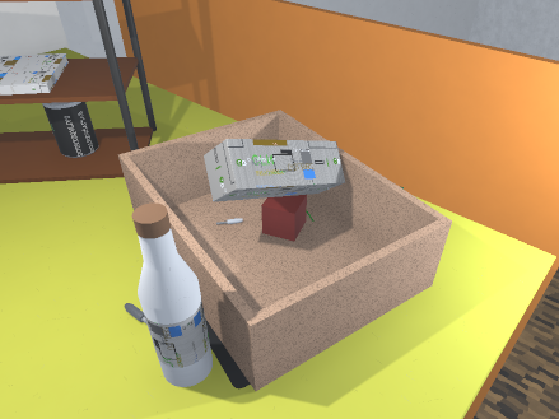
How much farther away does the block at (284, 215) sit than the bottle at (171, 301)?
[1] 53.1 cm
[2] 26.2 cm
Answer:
2
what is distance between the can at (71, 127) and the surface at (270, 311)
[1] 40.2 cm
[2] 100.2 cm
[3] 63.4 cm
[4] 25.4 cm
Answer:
3
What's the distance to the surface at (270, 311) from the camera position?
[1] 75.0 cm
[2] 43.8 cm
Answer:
2
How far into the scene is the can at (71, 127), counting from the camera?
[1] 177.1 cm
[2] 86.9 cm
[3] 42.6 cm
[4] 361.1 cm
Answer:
2
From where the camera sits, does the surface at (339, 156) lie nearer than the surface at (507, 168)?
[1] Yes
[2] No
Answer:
1
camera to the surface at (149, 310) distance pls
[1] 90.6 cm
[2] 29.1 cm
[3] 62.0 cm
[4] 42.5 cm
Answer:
4
